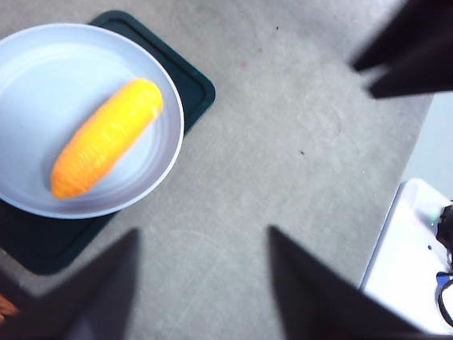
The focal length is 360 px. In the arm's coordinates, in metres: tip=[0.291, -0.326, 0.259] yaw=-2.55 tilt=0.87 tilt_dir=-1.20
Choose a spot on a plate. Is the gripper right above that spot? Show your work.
Plate: at (36, 84)
Where the gripper would land: (142, 302)
Offset right in the image ≈ -0.123 m
Offset up in the image ≈ 0.197 m
Image right, in the arm's axes = (cos(yaw), sin(yaw)) = (cos(-2.55), sin(-2.55)) = (-0.830, -0.558)
Image up, in the arm's axes = (-sin(yaw), cos(yaw)) = (0.558, -0.830)
Move = offset right × image right + offset up × image up = -0.123 × (-0.830, -0.558) + 0.197 × (0.558, -0.830) = (0.212, -0.095) m
Goal = tip + move = (0.291, -0.326) + (0.212, -0.095) = (0.503, -0.421) m
Distance to move = √(0.212² + (-0.095)²) = 0.232 m
Lined up (within 0.02 m)? 0.232 ≥ 0.02, so no
